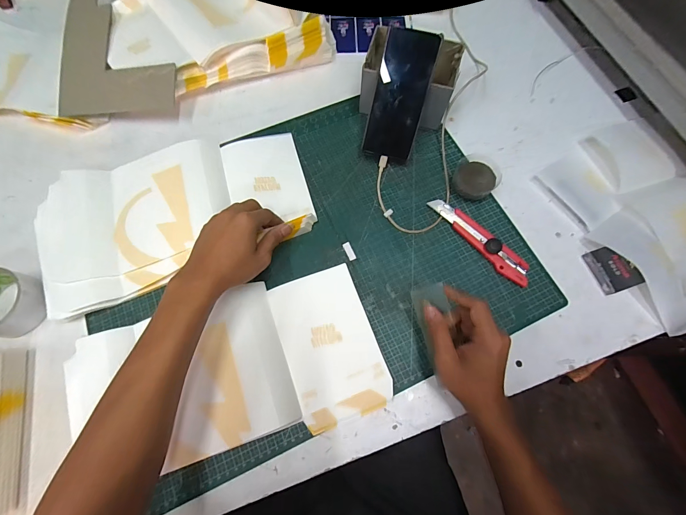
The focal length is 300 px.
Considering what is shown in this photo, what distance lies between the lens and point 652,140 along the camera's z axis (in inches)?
19.52

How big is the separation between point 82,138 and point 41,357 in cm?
34.5

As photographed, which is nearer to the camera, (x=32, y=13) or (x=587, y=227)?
(x=587, y=227)

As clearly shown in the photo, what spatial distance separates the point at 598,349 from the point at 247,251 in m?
0.45

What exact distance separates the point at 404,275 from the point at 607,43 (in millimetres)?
566

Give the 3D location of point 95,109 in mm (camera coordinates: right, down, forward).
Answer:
(-420, -250, 514)

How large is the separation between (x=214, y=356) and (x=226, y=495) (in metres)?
0.15

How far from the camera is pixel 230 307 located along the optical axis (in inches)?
15.02

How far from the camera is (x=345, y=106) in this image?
526 mm

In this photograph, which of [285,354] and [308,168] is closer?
[285,354]

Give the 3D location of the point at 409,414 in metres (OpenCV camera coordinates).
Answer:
(0.080, 0.189, 0.364)

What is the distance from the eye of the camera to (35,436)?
1.190ft

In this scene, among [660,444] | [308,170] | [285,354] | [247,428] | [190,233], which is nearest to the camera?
[247,428]

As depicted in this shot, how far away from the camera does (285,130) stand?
50.1cm

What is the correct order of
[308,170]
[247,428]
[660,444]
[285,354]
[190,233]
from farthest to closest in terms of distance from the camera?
[660,444], [308,170], [190,233], [285,354], [247,428]

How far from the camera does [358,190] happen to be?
46.7 cm

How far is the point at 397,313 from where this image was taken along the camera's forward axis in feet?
1.32

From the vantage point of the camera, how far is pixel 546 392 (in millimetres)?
971

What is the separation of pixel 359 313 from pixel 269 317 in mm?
116

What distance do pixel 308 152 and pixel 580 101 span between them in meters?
0.50

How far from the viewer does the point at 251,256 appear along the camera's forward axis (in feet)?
1.15

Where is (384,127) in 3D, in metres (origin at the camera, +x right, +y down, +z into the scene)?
(0.062, -0.193, 0.453)

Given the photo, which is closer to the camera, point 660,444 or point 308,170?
point 308,170
